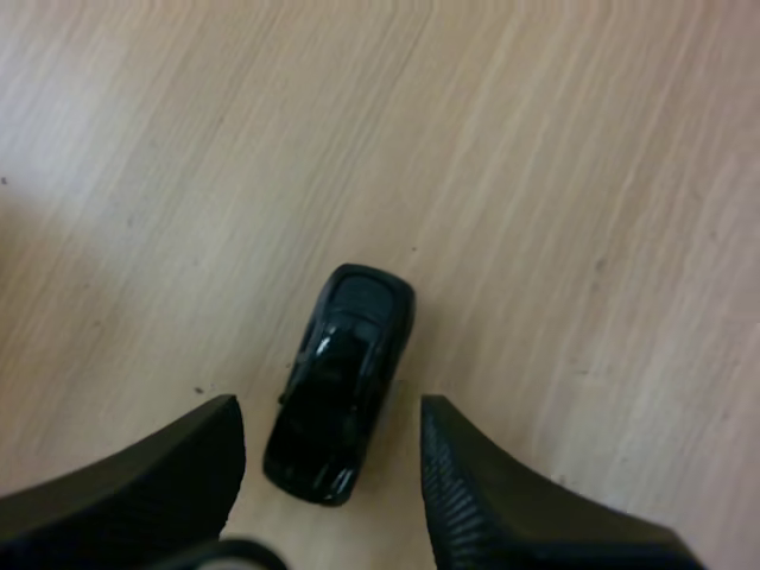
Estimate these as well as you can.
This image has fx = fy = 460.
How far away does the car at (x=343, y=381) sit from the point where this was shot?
Close to 12 centimetres.

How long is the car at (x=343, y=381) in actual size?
around 7 centimetres

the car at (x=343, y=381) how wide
About 3 centimetres, judging by the image.

